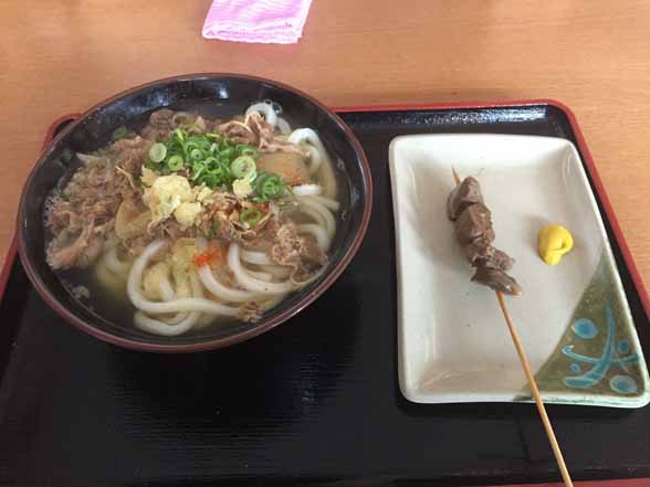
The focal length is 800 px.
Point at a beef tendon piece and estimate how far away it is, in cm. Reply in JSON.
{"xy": [496, 281], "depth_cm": 45.1}
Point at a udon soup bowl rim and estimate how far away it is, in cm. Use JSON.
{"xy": [209, 341], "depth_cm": 40.2}
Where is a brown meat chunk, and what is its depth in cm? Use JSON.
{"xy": [296, 252], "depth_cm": 45.9}
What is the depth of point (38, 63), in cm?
62.6
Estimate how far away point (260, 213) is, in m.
0.465
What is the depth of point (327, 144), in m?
0.493
